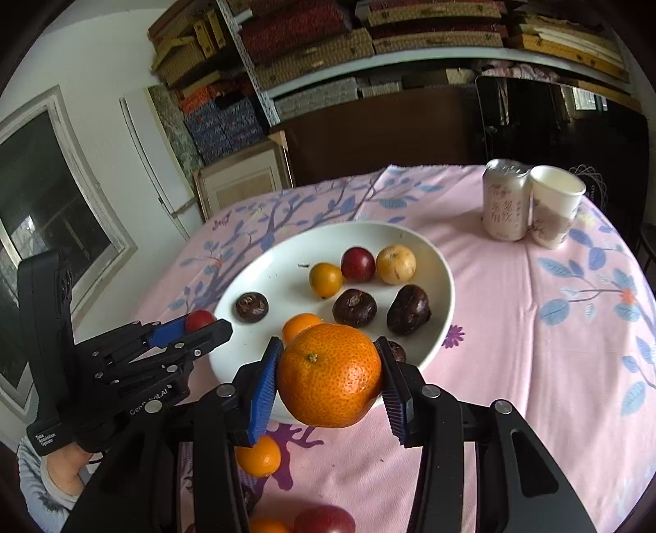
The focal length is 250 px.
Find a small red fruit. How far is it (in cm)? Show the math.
Position in the image: (358, 263)
Opposite edges: (340, 264), (375, 264)
Apparent span = 375 - 340 = 35 px
True span ~ 3.7 cm
Distance = focal length * true span / apparent span = 250 * 3.7 / 35 = 26.4 cm
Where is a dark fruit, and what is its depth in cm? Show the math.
Position in the image: (356, 308)
Opposite edges: (334, 302), (375, 313)
Apparent span = sqrt((375 - 334)**2 + (313 - 302)**2) = 42 px
True span ~ 4.0 cm
Distance = focal length * true span / apparent span = 250 * 4.0 / 42 = 23.8 cm
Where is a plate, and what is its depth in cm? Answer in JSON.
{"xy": [279, 274], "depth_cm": 33.5}
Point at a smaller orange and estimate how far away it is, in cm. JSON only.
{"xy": [260, 459], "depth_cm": 14.6}
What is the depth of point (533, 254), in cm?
22.3
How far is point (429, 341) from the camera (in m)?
0.18
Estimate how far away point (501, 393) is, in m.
0.15
